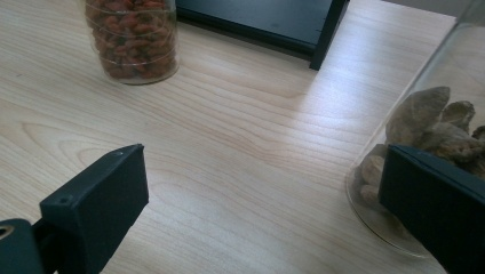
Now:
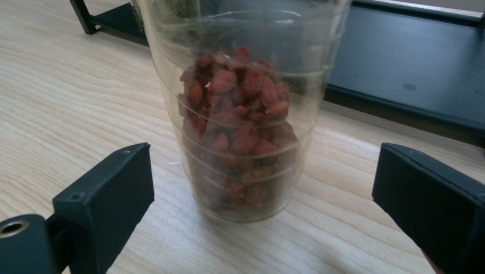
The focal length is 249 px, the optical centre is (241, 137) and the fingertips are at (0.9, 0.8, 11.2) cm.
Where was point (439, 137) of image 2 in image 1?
[286, 55]
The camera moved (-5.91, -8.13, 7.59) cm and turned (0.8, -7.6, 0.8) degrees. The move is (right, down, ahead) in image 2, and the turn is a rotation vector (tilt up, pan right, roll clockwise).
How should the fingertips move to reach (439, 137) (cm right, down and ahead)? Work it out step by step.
In image 1: (286, 55)
Lens distortion: small
Corrected for the turn = (286, 55) rotated by (-0.8, 7.6, -0.8) degrees = (320, 55)
Parallax in x = 320 - 439 = -119 px
Pixels from centre = 320 - 241 = 79 px
Depth = (focal length × move right - pixels from centre × move ahead) / parallax = (249 × (-5.91) - 79 × 7.59) / (-119) = (-1471.59 - 599.61) / (-119) = -2071.2 / (-119) = 17.4 cm
Right of the camera ≈ 14.0 cm
Down from the camera ≈ 0.0 cm
From the fingertips = (right, down, depth) - fingertips = (14.0, 0.0, 17.4) - (0.9, 0.8, 11.2) = (13.1, -0.8, 6.2) cm
Between the fingers? no
